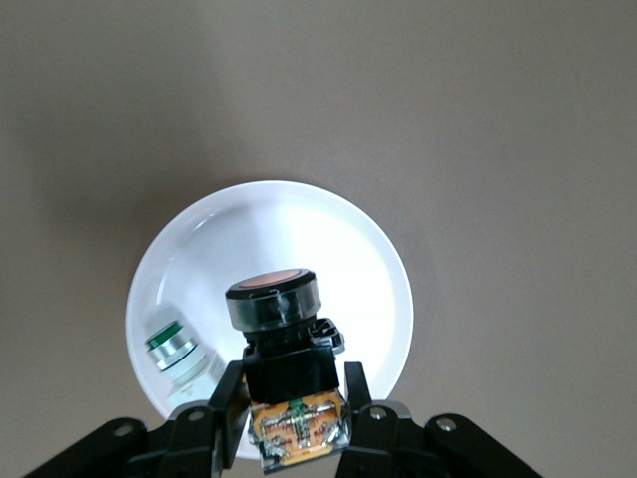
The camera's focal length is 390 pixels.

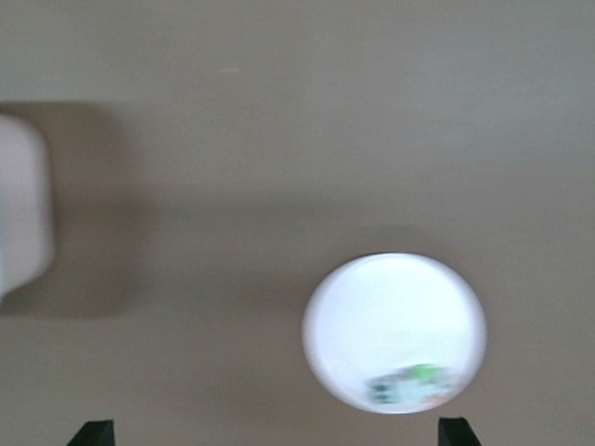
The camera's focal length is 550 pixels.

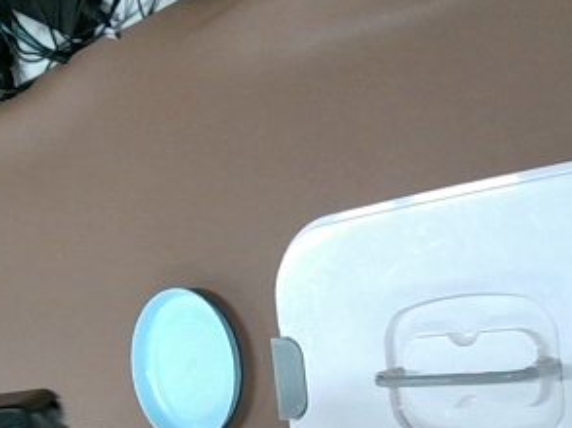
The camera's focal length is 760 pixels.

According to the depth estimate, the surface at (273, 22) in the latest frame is thirty-two inches from the camera.
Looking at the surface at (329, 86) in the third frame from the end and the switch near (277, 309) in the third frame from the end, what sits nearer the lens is the switch near (277, 309) in the third frame from the end.
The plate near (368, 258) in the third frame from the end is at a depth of ten inches.
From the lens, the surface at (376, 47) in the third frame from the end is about ten inches away.
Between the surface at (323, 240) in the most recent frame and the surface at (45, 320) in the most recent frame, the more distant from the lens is the surface at (45, 320) in the most recent frame.
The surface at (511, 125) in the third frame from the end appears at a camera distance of eleven inches.
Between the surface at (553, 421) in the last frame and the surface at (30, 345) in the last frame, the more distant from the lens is the surface at (30, 345) in the last frame.
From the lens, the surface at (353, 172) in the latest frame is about twenty-nine inches away.
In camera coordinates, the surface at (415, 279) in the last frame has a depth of twenty inches.
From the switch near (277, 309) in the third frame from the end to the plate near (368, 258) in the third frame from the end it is six inches.
